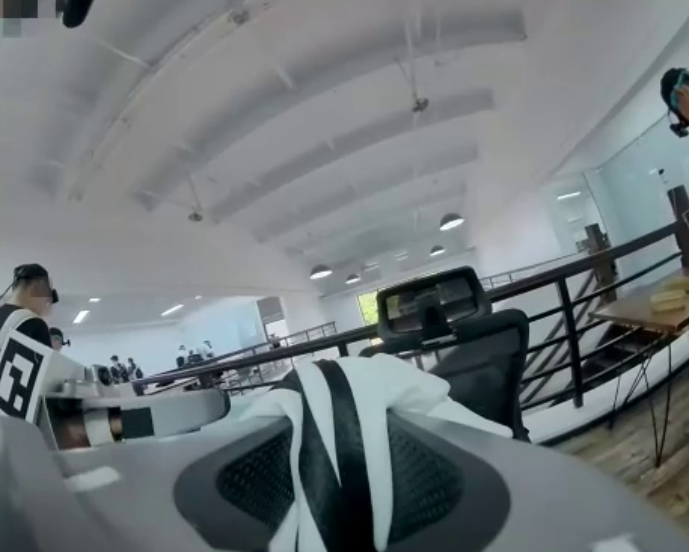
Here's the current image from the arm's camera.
pixel (312,214) observed depth = 4.94 m
farther of pixel (315,181) and pixel (291,252) = Pixel (291,252)
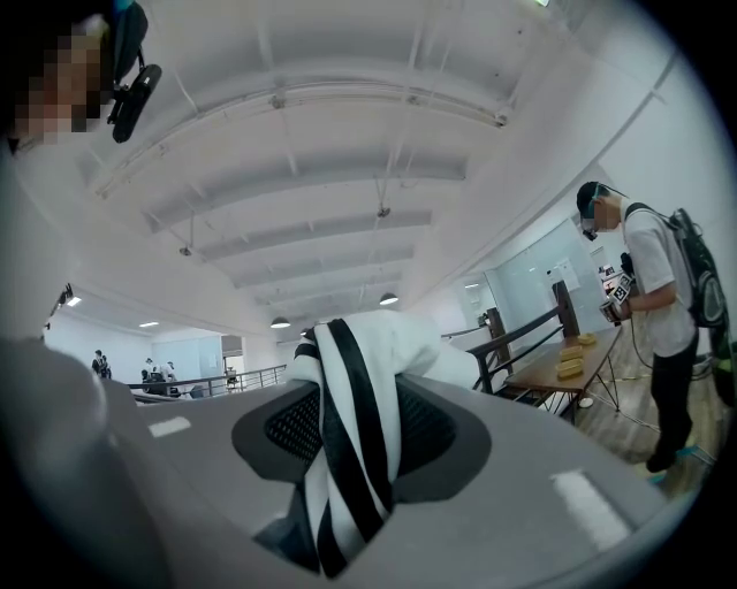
pixel (218,275) observed depth = 3.63 m
farther of pixel (495,216) and pixel (526,257) = Pixel (526,257)
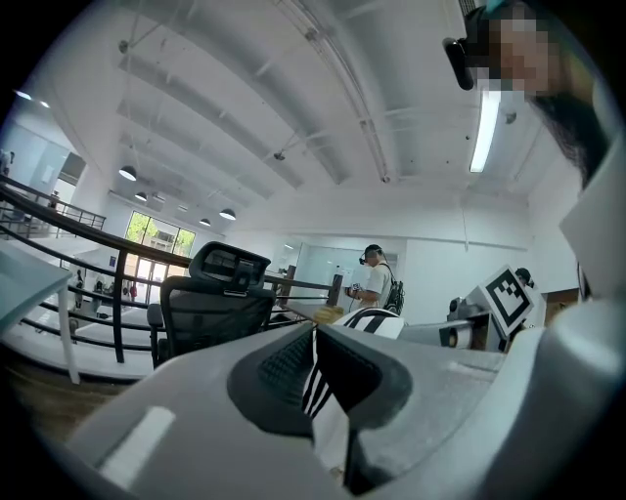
pixel (184,215) observed depth = 5.16 m
farther of pixel (357,213) and pixel (260,228) = Pixel (260,228)
